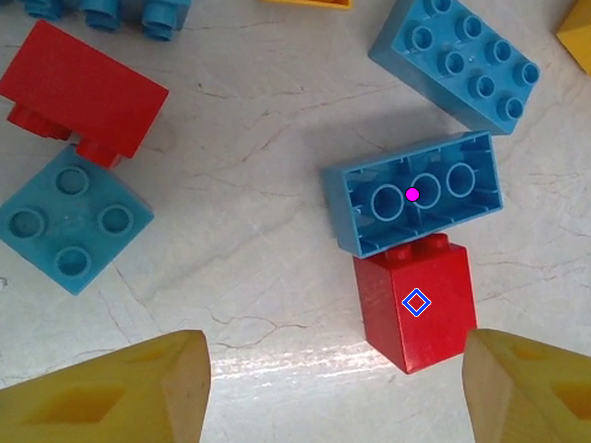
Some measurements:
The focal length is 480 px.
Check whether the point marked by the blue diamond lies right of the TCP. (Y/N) Y
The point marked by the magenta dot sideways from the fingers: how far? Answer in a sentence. Measured left/right from the fingertips, the point marked by the magenta dot sits 1.2 in right.
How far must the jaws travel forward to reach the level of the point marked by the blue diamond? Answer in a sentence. The point marked by the blue diamond lies ahead of the gripper tips, along the gripper axis, by 2.4 in.
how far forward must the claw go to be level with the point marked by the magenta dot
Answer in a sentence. In the gripper's forward direction, the gap from the tips to the point marked by the magenta dot measures 3.6 in.
